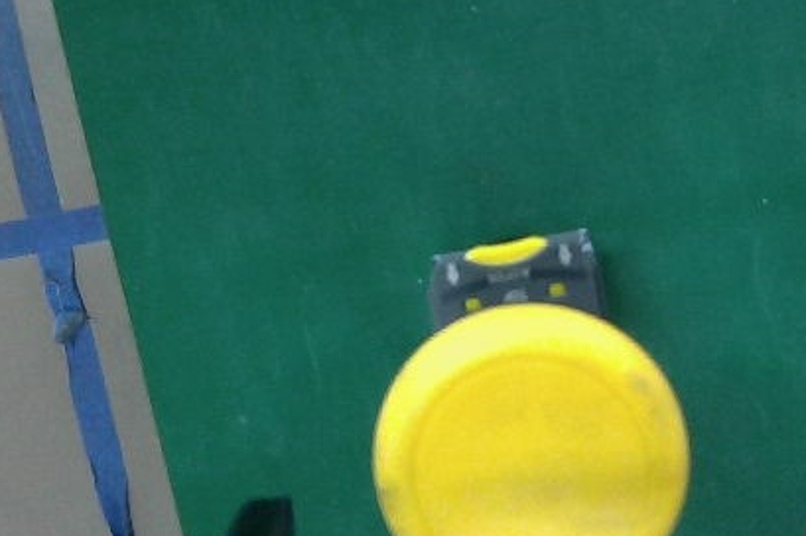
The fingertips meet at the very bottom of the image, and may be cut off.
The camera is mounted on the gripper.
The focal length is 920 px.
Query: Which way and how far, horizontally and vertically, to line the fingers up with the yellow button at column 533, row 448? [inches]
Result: 0.3 inches to the left, then 0.7 inches up
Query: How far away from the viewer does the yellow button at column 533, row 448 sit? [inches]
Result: 5.6 inches
